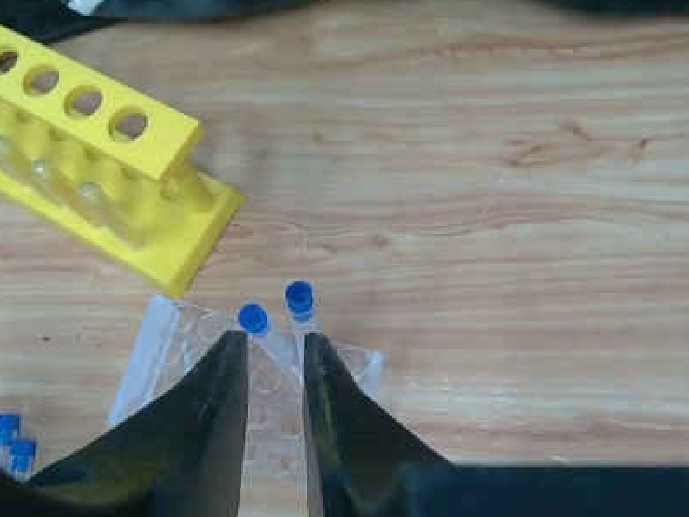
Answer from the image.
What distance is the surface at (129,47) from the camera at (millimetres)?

480 millimetres

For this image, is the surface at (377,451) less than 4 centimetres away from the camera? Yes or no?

no

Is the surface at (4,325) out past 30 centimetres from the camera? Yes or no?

yes

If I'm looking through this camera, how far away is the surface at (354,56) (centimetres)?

46.1 centimetres

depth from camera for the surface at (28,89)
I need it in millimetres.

366 millimetres

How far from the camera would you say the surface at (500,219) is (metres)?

0.412 metres

